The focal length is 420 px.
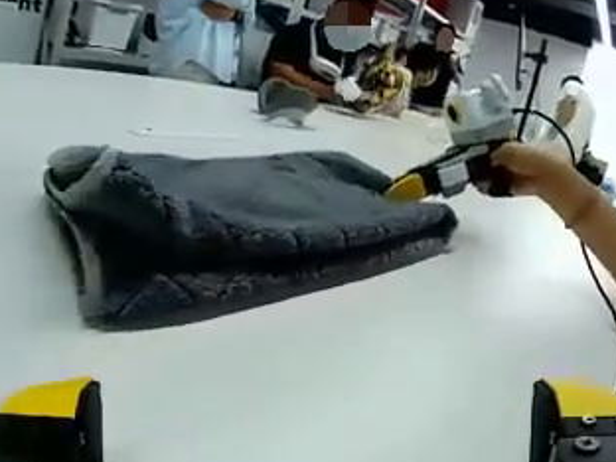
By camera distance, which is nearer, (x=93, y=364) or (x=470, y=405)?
(x=93, y=364)

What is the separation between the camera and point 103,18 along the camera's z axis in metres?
1.865

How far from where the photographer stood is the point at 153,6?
94.56 inches

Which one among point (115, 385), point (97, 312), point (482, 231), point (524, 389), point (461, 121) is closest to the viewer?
point (115, 385)

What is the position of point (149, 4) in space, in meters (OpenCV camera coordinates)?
(-1.106, -1.502, 2.376)

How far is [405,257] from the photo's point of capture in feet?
1.248

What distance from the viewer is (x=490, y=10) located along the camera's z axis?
499.4 centimetres

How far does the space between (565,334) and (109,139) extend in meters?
0.526

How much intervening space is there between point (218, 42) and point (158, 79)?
0.386 metres

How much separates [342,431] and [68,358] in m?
0.128

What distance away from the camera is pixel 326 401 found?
0.189m

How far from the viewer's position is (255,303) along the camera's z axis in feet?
0.821

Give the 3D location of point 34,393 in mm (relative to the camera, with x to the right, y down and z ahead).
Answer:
(-74, 45, 88)

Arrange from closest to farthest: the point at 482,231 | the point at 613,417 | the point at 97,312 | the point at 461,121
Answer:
the point at 613,417, the point at 97,312, the point at 461,121, the point at 482,231

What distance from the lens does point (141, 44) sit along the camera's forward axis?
2212mm

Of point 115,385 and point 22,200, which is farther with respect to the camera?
point 22,200

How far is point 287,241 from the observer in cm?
27.1

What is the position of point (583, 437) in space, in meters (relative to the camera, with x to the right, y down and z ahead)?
(0.061, 0.049, 0.070)

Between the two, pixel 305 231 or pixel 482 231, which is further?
pixel 482 231

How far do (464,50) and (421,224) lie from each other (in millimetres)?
5300

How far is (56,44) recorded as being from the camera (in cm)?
165.6

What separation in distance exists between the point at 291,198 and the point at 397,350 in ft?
0.528

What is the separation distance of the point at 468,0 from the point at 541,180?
5263 mm
